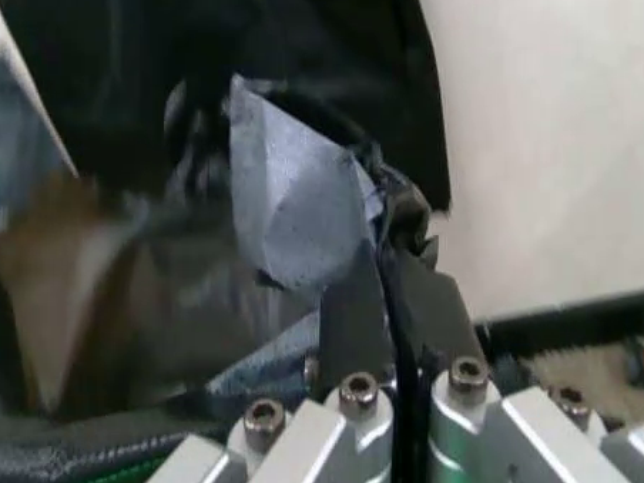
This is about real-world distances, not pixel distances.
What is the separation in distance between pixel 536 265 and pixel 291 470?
48.5 centimetres

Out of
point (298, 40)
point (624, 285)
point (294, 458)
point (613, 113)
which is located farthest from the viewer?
point (624, 285)

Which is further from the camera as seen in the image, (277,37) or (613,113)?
(613,113)

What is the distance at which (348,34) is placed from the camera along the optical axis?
0.327 meters

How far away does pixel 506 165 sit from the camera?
44.4 centimetres

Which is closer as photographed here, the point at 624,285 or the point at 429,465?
the point at 429,465

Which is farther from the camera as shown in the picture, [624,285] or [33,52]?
[624,285]

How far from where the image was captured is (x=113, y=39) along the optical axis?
1.177 ft

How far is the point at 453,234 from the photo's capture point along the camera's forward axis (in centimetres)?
48.8

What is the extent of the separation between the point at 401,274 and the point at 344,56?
24.2 cm

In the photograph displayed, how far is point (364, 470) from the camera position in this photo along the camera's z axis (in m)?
0.082

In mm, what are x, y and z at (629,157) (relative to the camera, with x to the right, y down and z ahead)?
(288, -59, 427)

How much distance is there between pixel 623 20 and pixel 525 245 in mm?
178

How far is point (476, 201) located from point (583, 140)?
10.4 centimetres

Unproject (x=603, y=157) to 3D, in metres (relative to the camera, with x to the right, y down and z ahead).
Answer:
(0.265, -0.059, 0.430)

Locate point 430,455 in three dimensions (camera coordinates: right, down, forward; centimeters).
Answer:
(2.1, 3.1, 8.9)

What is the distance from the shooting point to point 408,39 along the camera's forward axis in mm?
316

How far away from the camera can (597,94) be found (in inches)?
15.96

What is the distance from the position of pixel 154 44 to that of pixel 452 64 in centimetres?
24.8

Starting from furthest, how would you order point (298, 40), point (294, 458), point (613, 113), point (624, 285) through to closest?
1. point (624, 285)
2. point (613, 113)
3. point (298, 40)
4. point (294, 458)

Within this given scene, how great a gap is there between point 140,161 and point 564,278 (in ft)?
1.442

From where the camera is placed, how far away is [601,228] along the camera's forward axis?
46.5cm

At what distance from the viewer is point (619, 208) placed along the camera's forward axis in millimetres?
452
